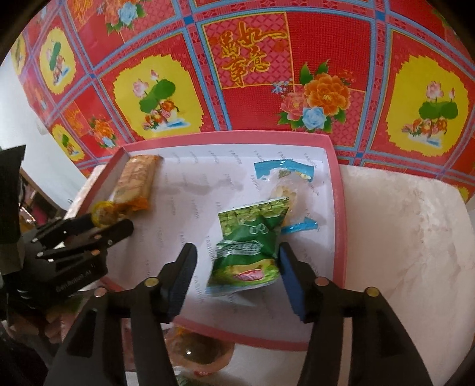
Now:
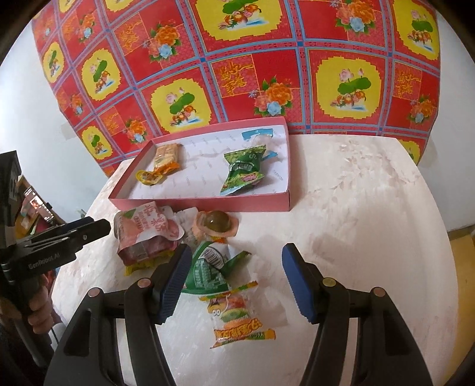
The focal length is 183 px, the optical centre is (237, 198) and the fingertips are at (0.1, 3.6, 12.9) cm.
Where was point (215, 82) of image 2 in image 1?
[211, 60]
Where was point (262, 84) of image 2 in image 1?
[300, 72]
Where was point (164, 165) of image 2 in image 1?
[127, 203]
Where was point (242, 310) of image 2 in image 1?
out of view
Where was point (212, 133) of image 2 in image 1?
[205, 146]
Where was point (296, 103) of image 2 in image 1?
[353, 115]
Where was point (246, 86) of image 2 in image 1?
[269, 72]
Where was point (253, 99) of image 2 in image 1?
[280, 98]
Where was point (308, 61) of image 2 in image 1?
[389, 50]
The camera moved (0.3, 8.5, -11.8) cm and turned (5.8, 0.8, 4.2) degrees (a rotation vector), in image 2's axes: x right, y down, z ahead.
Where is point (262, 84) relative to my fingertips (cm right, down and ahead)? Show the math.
Match in image 1: (300, 72)
Lens distortion: too large to triangulate
Depth ~ 24.3 cm
Right of the camera ~ 3.8 cm
Down from the camera ~ -17.9 cm
Offset = (right, down, depth) - fingertips = (3.8, -17.9, 24.3) - (0.1, 3.6, 12.9) = (3.7, -21.5, 11.4) cm
Would the fingertips close on that exact spot? no
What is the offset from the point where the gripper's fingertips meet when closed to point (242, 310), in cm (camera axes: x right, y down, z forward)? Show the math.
Match in image 1: out of view, so can't triangulate
Depth ~ 12.3 cm
Right of the camera ~ 0.4 cm
Down from the camera ~ 8.6 cm
Offset = (right, down, depth) - fingertips = (0.4, 8.6, 12.3) - (0.1, 3.6, 12.9) = (0.3, 5.0, -0.6) cm
Would the fingertips close on that exact spot? no
